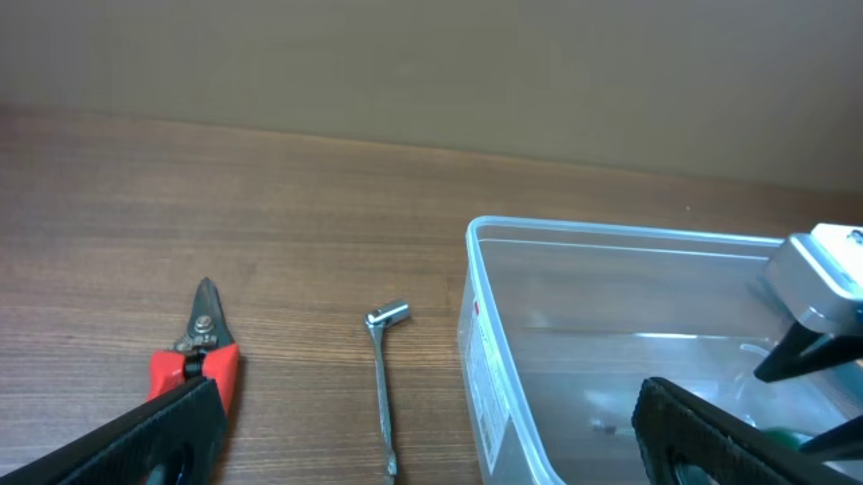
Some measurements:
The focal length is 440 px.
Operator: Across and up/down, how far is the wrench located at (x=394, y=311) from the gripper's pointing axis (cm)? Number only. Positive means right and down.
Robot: [-2.8, 11.7]
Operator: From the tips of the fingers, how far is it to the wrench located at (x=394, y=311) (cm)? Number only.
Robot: 23.4
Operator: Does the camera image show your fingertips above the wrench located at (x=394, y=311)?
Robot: no
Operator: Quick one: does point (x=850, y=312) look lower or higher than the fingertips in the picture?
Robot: higher
